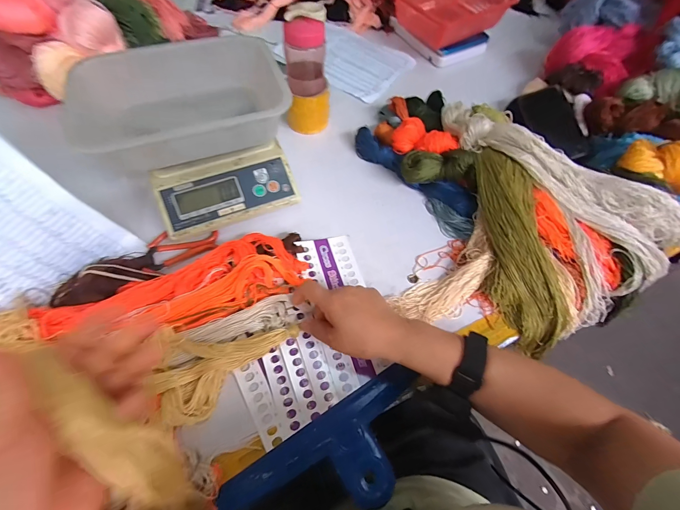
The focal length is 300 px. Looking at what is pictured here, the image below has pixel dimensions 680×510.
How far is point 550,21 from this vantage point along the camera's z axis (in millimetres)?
888

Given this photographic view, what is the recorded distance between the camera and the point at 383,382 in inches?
15.27

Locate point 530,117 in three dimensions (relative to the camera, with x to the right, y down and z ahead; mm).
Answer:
(383, -277, 611)

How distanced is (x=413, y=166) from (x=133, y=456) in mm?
487

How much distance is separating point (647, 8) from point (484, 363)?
0.932m

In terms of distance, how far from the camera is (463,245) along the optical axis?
48.3cm

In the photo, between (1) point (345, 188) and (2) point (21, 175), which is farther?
(1) point (345, 188)

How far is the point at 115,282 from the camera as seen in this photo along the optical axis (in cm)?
40.6

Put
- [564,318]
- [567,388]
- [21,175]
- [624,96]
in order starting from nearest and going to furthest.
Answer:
[567,388] → [21,175] → [564,318] → [624,96]

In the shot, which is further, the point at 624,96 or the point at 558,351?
the point at 558,351

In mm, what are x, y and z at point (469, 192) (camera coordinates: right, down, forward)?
(212, -103, 499)

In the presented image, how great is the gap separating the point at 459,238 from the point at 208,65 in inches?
19.02

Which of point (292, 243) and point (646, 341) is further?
point (646, 341)

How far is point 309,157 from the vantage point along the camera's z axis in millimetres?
578

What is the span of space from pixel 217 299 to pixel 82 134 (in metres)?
0.294

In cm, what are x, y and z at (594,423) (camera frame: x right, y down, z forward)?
(22.8, 15.1, 27.2)

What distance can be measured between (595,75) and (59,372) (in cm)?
89.2

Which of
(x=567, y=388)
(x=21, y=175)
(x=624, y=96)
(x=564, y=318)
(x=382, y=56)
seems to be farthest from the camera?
(x=382, y=56)

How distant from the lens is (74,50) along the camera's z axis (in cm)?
54.4

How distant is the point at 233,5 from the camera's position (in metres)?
0.792

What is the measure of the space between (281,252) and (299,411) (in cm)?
21.0

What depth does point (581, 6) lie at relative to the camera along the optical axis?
28.27 inches

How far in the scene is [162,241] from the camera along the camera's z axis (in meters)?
0.455
